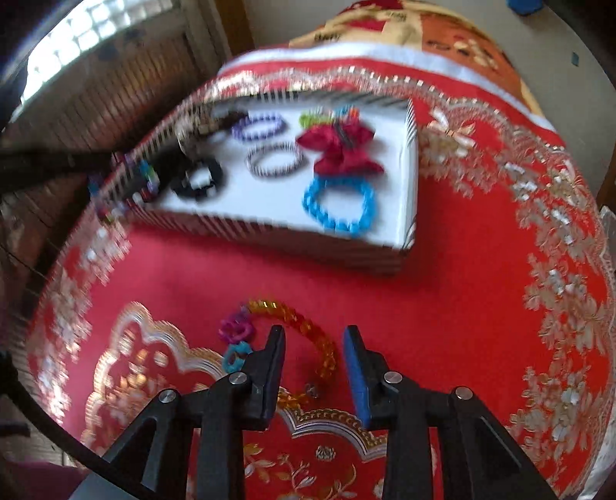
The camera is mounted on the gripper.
- The spot at pixel (261, 117) or the spot at pixel (402, 97), farther from camera?
- Comparing the spot at pixel (261, 117) with the spot at pixel (402, 97), the object at greater depth is the spot at pixel (261, 117).
- Which is at less depth: the spot at pixel (381, 213) or the spot at pixel (453, 128)?
- Of the spot at pixel (381, 213) and the spot at pixel (453, 128), the one in front from the camera's view is the spot at pixel (381, 213).
- Check whether the distance from the camera to the spot at pixel (215, 224) is below 40 cm.
- yes
- How far back from the lens is the spot at pixel (284, 189)?
- The camera is separated from the spot at pixel (284, 189) by 20.0 cm.
- please estimate depth for the spot at pixel (156, 272)
- The distance from the camera to the spot at pixel (156, 272) is 18.1 cm.
